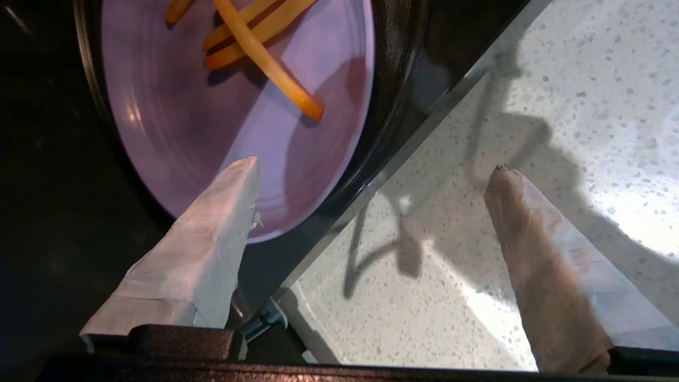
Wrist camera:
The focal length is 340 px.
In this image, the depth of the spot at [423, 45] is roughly 16 centimeters.
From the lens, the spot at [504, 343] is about 21 centimeters away.
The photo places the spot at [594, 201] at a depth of 17 centimeters.
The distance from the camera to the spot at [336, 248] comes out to 26 centimeters.
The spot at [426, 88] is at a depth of 16 centimeters.
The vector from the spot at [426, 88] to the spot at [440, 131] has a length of 5 centimeters.
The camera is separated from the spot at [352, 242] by 25 centimeters.
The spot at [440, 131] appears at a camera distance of 21 centimeters.
